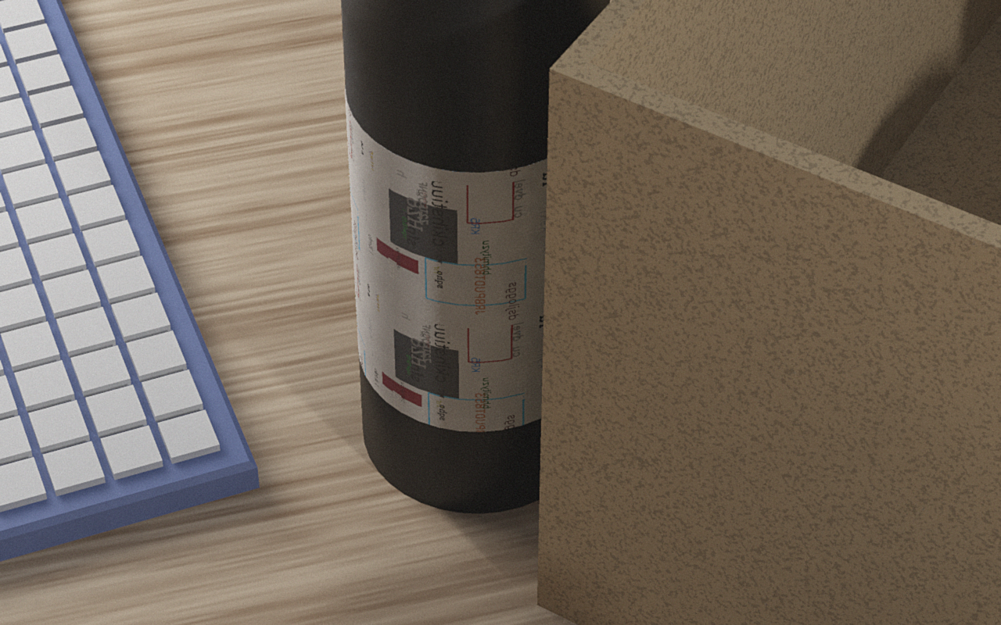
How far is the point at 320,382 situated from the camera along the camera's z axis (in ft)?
2.89

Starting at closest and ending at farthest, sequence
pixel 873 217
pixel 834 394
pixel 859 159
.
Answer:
pixel 873 217 → pixel 834 394 → pixel 859 159

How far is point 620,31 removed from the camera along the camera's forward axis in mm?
670

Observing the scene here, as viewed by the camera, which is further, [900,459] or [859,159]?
[859,159]

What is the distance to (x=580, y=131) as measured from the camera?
26.22 inches

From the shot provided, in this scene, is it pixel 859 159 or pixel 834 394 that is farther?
pixel 859 159

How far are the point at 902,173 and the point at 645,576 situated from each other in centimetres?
24.0

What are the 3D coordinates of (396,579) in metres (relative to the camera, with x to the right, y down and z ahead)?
(-0.033, 0.084, 0.822)

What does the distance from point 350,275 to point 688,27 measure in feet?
0.78

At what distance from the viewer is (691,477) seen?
732mm

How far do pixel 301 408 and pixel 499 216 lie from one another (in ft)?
0.51

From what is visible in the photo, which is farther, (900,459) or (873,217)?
(900,459)

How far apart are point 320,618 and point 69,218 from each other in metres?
0.19

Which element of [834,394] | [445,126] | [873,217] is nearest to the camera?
[873,217]

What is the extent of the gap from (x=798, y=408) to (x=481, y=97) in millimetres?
121

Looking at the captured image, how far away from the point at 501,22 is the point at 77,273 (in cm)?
24.7

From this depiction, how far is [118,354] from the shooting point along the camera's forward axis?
86.6 centimetres

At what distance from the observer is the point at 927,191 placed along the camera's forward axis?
3.092 feet

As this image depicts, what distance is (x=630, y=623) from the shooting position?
79.4 cm

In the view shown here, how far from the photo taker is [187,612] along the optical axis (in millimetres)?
813

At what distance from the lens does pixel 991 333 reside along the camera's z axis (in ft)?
2.08

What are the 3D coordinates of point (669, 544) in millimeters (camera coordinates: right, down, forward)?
(49, 67, 758)

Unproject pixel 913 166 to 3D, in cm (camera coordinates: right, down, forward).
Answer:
(15.0, -5.3, 95.2)
